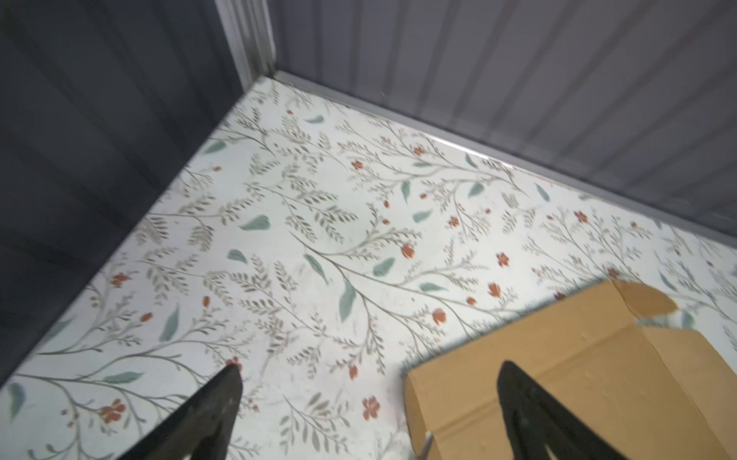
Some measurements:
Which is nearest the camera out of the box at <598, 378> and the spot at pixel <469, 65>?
The box at <598, 378>.
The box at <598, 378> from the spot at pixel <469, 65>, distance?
~36.7 cm.
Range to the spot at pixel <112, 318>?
~23.4 cm.
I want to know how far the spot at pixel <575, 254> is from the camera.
~32.8 cm.
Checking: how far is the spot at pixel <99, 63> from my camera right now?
~22.9 cm.
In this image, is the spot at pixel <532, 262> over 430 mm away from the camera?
No.
